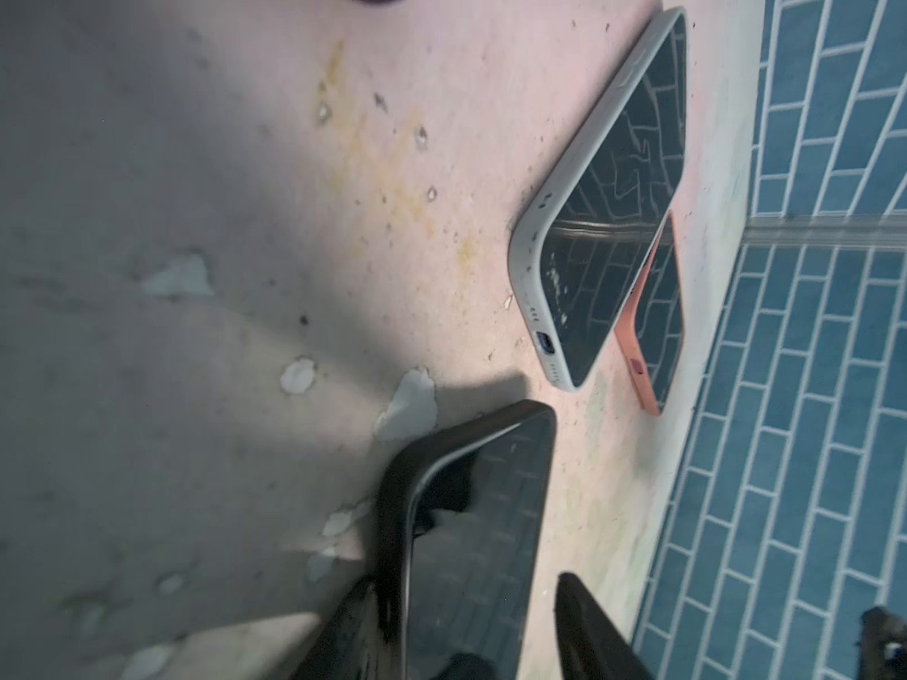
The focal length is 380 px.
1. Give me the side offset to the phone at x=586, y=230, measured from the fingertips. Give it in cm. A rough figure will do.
About 4 cm to the right, I think.
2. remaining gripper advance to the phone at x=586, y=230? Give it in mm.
Looks like 72 mm.
